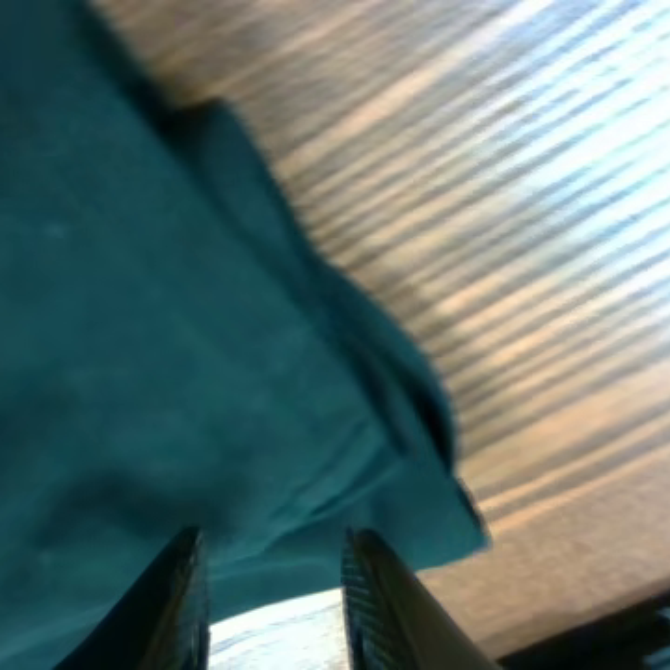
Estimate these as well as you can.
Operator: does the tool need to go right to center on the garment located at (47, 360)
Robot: no
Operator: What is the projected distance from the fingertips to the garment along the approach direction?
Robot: 2.0 in
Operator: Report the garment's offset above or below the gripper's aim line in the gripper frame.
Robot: up 0.3 in
